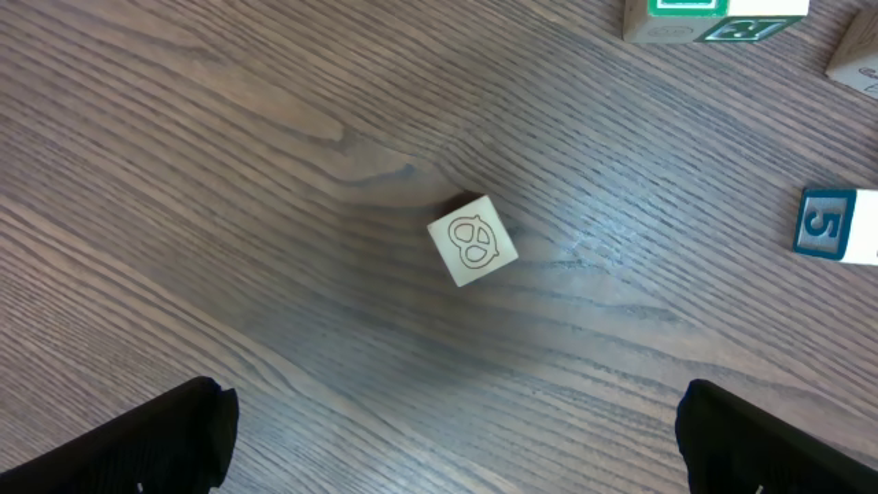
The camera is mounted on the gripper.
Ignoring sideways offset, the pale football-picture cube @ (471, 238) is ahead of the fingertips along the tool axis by 10.2 cm.
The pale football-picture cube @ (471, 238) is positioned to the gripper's right.
